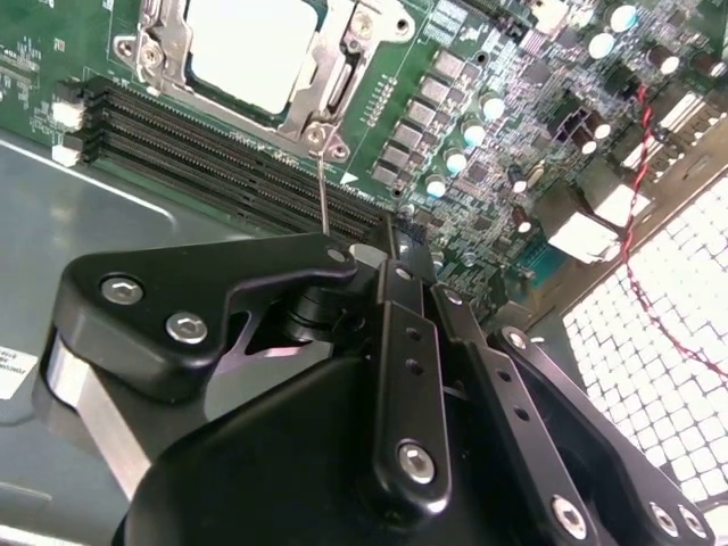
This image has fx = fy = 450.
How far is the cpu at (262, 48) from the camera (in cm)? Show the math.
Actual span ≈ 4.4 cm
Opposite edges: (188, 23), (303, 63)
Span in pixels = √((303 − 188)² + (63 − 23)²) = 122 px
Distance = focal length × actual span / span in pixels = 450 × 4.4 / 122 = 16.2 cm
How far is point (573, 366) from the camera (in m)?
0.181
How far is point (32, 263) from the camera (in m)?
0.170
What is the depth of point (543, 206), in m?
0.198
